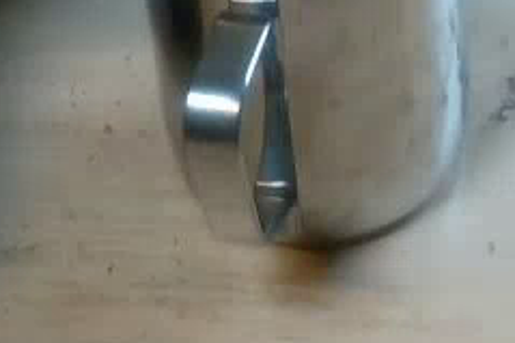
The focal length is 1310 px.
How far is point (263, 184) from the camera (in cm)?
30.8
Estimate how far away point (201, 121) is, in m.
0.27
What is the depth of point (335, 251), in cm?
33.8
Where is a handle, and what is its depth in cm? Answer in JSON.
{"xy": [238, 149], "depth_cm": 27.1}
